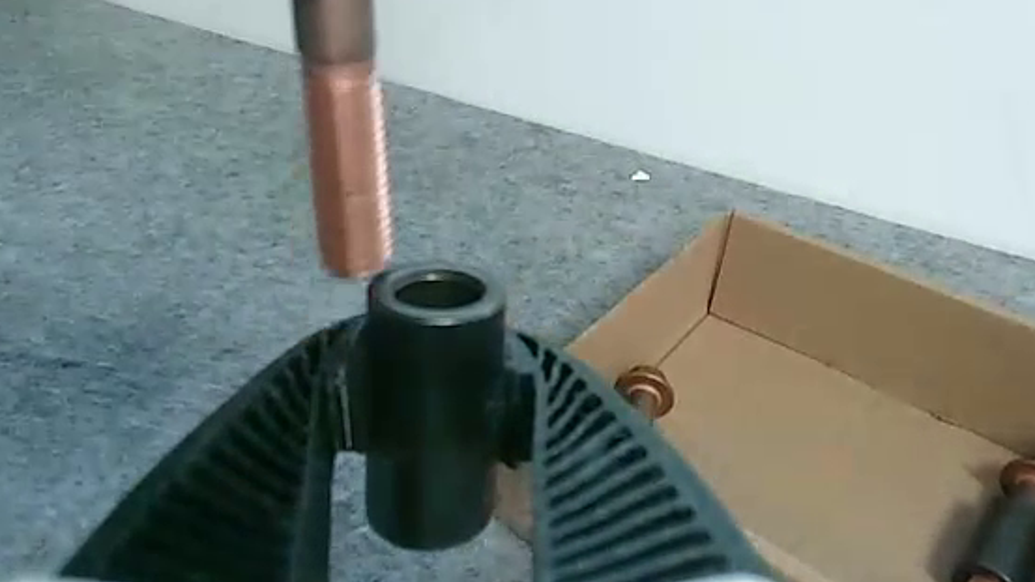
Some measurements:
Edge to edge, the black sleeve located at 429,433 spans 2.2 cm.
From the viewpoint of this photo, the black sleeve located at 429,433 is 11.1 cm away.
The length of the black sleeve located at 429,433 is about 3.9 cm.
